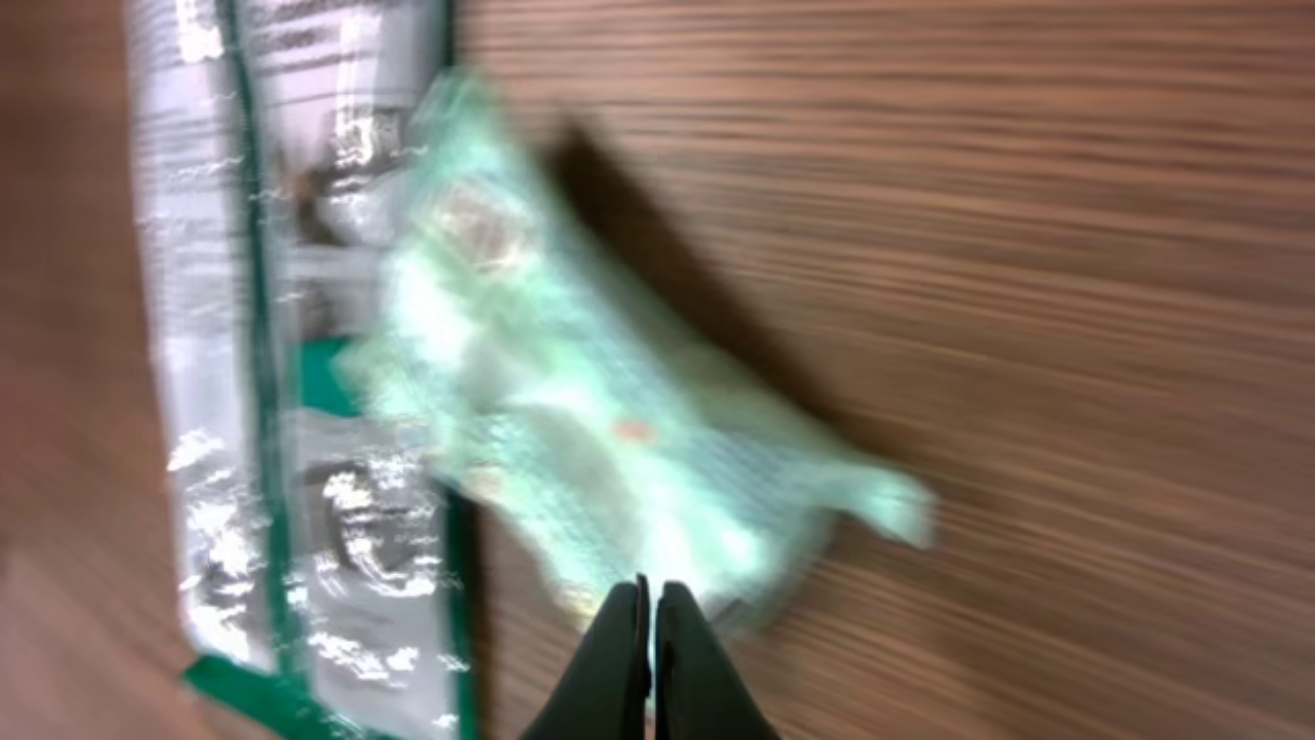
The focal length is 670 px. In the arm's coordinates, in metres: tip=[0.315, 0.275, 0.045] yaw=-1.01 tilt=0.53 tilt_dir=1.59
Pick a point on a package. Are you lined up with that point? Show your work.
Package: at (280, 83)
Where the gripper would land: (736, 524)
Offset right in the picture ~ -0.136 m
Offset up in the picture ~ 0.097 m
Picture right, in the arm's axes = (cos(yaw), sin(yaw)) = (cos(-1.01), sin(-1.01)) = (0.532, -0.847)
Picture up, in the arm's axes = (-sin(yaw), cos(yaw)) = (0.847, 0.532)
Move = offset right * picture right + offset up * picture up = -0.136 * (0.532, -0.847) + 0.097 * (0.847, 0.532) = (0.010, 0.167) m
Target = tip + move = (0.315, 0.275) + (0.010, 0.167) = (0.325, 0.442) m
Length of the move = sqrt(0.010**2 + 0.167**2) = 0.167 m
Lined up (within 0.02 m)? 0.167 >= 0.02, so no
